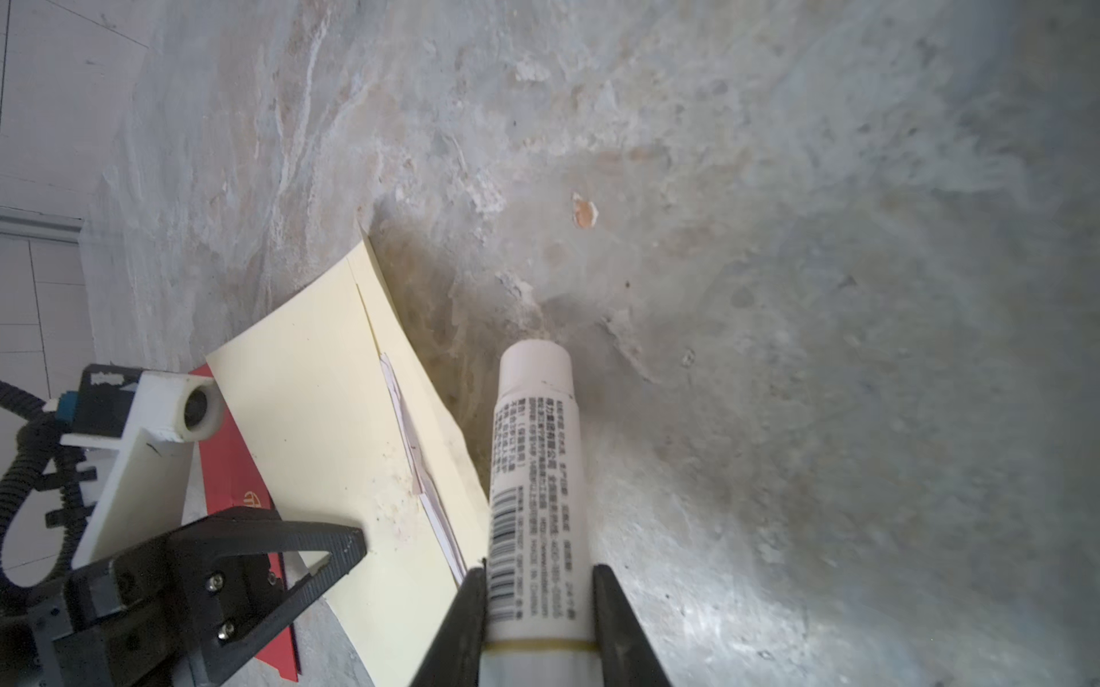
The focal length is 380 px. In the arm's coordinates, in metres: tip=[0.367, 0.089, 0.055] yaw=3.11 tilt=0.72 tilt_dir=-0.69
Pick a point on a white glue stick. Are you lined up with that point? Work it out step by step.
White glue stick: at (536, 464)
Where the gripper would land if it went straight down: (599, 522)
Offset right in the image ≈ 0.002 m
Offset up in the image ≈ 0.028 m
Image right, in the arm's axes = (cos(yaw), sin(yaw)) = (cos(3.11), sin(3.11)) = (-1.000, 0.032)
Image up, in the arm's axes = (-sin(yaw), cos(yaw)) = (-0.032, -1.000)
Move = offset right × image right + offset up × image up = 0.002 × (-1.000, 0.032) + 0.028 × (-0.032, -1.000) = (-0.003, -0.028) m
Target = tip + move = (0.367, 0.089) + (-0.003, -0.028) = (0.364, 0.061) m
Distance to move = √((-0.003)² + (-0.028)²) = 0.028 m
Lined up (within 0.02 m)? 0.028 ≥ 0.02, so no
